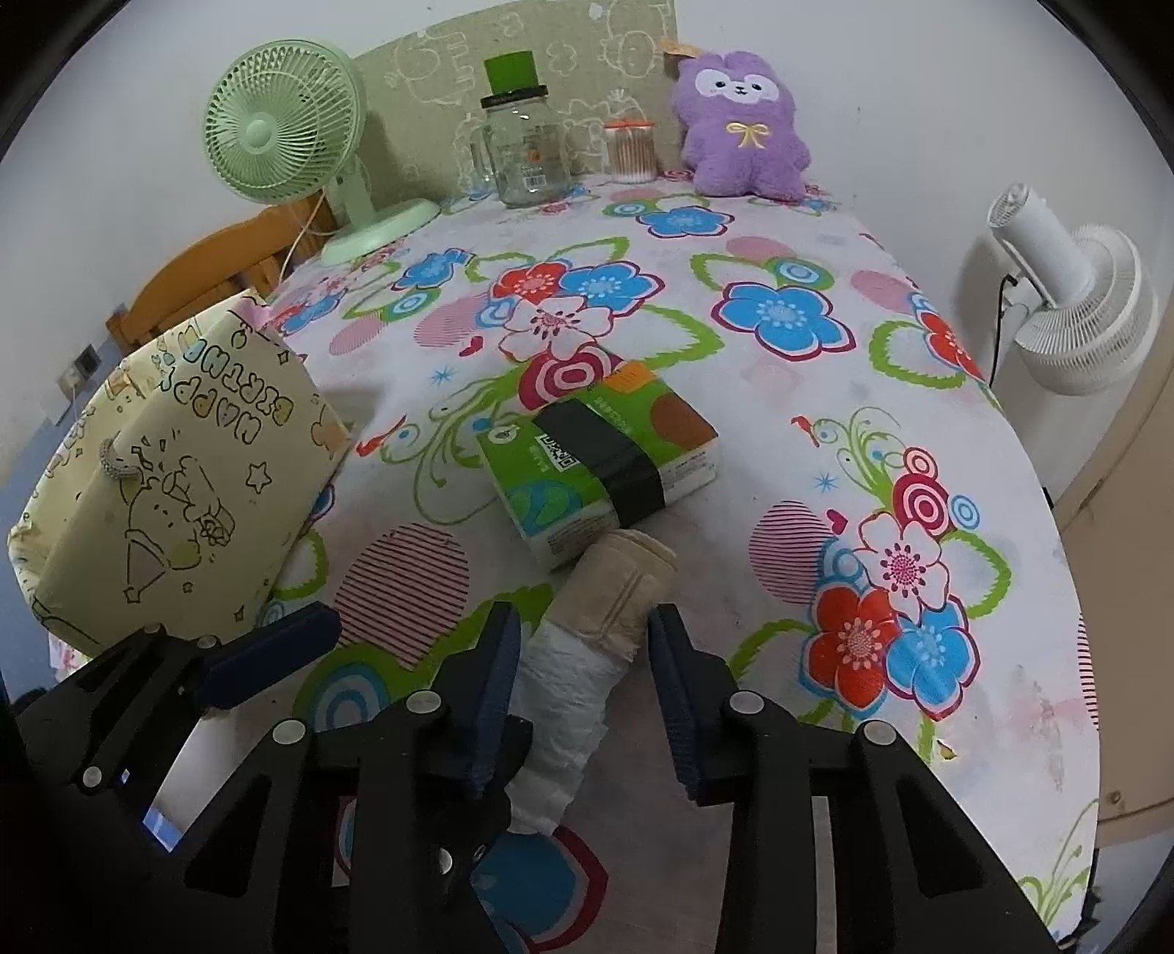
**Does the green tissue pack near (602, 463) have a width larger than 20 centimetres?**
No

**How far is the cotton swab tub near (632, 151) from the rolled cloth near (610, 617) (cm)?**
51.4 centimetres or so.

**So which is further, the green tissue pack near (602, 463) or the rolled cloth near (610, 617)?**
The green tissue pack, by depth.

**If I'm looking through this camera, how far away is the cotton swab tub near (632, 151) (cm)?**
Looks like 39.7 centimetres.

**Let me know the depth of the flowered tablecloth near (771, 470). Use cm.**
15.9 centimetres from the camera.

